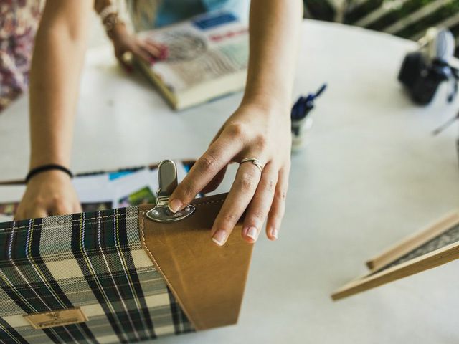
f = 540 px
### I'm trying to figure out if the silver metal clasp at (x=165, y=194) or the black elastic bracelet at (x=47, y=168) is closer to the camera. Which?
silver metal clasp

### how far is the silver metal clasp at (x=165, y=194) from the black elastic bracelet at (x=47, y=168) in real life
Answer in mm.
260

